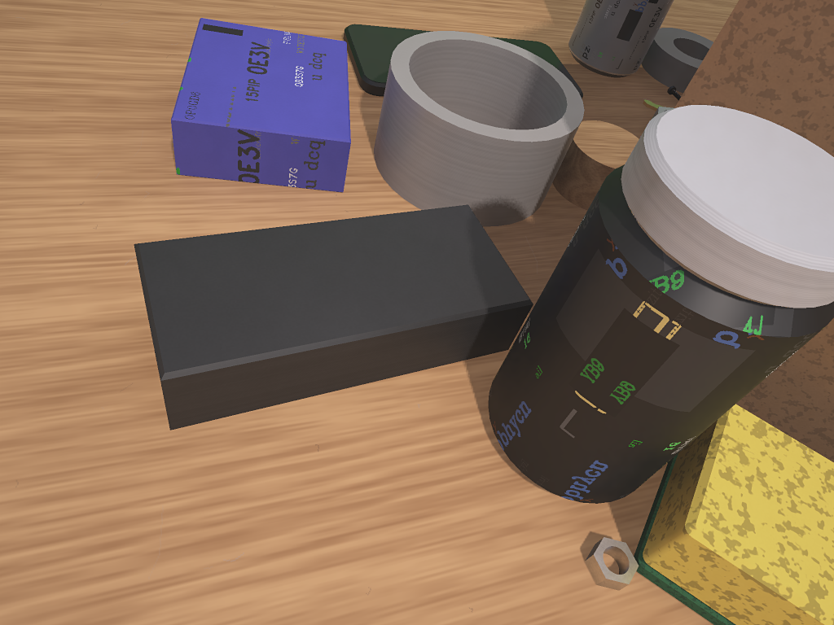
**Question:** What gripper opening do I need for the box seen at (263,108)? Reply in plain English.
**Answer:** 7.2 centimeters wide.

**Question:** Roughly how far is the jar seen at (669,301) from the block seen at (322,308) in the actual scene? Reply in plain English.
**Answer:** Roughly 10.6 centimeters.

**Question:** Verify: width of the block seen at (322,308) > 10 centimeters?
**Answer:** No

**Question:** Need to know how long the block seen at (322,308) is before moving on. Reply in plain English.
**Answer:** Estimated 12.4 centimeters.

**Question:** Camera distance of the box seen at (263,108)? Reply in plain English.
**Answer:** 26.0 centimeters or so.

